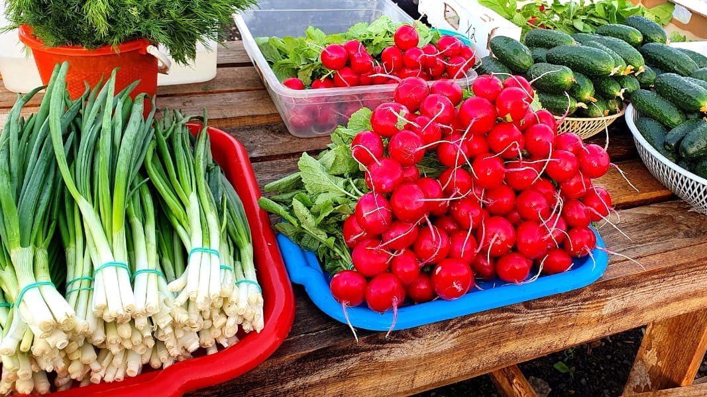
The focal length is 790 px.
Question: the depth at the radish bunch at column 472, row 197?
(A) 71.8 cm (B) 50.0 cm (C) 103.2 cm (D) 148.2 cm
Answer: A

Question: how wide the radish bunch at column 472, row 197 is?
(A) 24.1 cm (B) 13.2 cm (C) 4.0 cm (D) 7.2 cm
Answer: A

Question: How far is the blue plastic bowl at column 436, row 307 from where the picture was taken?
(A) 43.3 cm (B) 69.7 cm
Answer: B

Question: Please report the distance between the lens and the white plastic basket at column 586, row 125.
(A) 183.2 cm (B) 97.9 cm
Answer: B

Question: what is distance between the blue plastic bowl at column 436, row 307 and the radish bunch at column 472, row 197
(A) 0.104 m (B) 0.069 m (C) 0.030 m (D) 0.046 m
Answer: A

